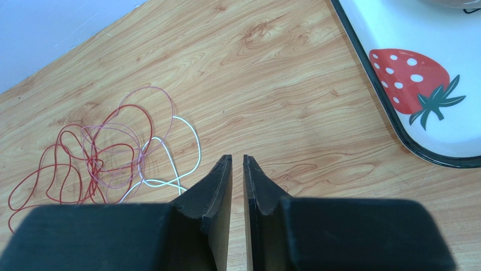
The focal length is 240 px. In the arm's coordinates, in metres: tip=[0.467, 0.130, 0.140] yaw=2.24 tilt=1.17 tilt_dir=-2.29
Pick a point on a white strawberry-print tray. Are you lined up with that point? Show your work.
White strawberry-print tray: at (415, 38)
Going straight down, the gripper lands at: (282, 176)
Error right in the picture ~ 0.136 m
Error up in the picture ~ 0.123 m
Picture right, in the arm's axes = (cos(yaw), sin(yaw)) = (cos(2.24), sin(2.24)) = (-0.620, 0.784)
Picture up, in the arm's axes = (-sin(yaw), cos(yaw)) = (-0.784, -0.620)
Move = error right * picture right + error up * picture up = 0.136 * (-0.620, 0.784) + 0.123 * (-0.784, -0.620) = (-0.181, 0.030) m
Goal = tip + move = (0.467, 0.130) + (-0.181, 0.030) = (0.286, 0.160) m
Distance to move = sqrt((-0.181)**2 + 0.030**2) = 0.183 m
Lined up (within 0.02 m)? 0.183 >= 0.02, so no
